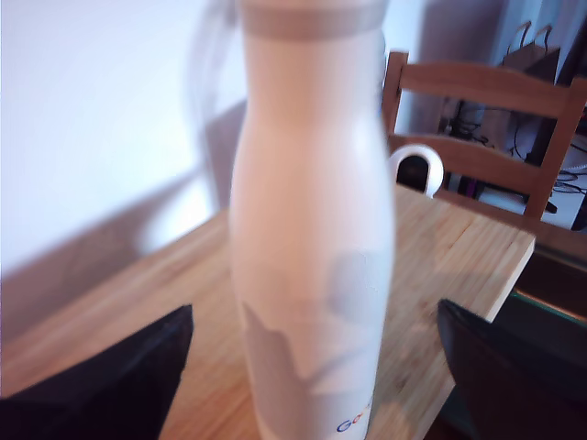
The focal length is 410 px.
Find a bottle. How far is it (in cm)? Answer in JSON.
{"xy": [313, 238], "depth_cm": 14.0}
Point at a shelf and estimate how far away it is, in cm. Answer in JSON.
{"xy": [459, 247], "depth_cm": 38.8}
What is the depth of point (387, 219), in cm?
15.9
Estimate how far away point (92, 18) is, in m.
0.384
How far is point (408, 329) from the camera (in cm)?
31.8
